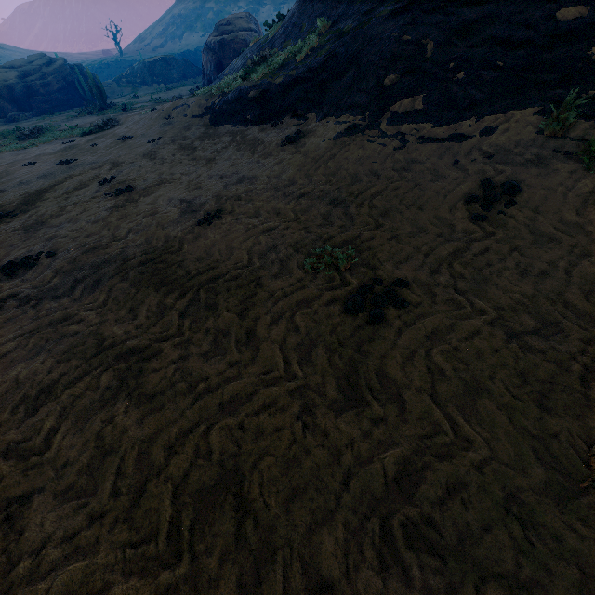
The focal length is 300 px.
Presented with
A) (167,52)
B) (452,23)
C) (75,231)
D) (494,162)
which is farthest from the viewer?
(167,52)

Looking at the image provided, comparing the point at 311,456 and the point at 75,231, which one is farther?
the point at 75,231

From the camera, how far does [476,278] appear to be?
3328 millimetres

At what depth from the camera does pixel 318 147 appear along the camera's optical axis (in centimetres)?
703

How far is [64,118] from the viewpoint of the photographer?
24828mm

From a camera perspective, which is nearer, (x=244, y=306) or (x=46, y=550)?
(x=46, y=550)

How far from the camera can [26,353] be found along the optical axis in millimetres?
3307

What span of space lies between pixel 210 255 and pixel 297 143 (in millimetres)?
4781

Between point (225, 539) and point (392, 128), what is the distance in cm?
704

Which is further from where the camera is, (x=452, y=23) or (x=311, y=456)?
(x=452, y=23)

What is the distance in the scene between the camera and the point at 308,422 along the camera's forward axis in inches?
91.4

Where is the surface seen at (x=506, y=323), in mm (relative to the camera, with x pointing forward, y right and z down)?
(2809, 1970, 241)

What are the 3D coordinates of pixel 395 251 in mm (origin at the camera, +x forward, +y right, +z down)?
(3924, 1294, -607)

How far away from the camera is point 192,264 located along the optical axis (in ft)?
14.3

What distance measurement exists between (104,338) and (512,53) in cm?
814

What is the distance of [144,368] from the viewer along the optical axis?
2928 mm

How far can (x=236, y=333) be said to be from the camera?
10.4 ft

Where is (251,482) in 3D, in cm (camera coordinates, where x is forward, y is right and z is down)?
(202, -31, 125)

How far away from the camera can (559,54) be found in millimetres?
5031

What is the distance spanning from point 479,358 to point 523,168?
3.46m

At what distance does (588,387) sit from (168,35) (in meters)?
95.8

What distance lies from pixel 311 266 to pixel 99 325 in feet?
8.92

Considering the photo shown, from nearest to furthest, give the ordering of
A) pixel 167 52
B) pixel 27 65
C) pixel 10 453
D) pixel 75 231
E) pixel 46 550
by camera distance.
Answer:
1. pixel 46 550
2. pixel 10 453
3. pixel 75 231
4. pixel 27 65
5. pixel 167 52
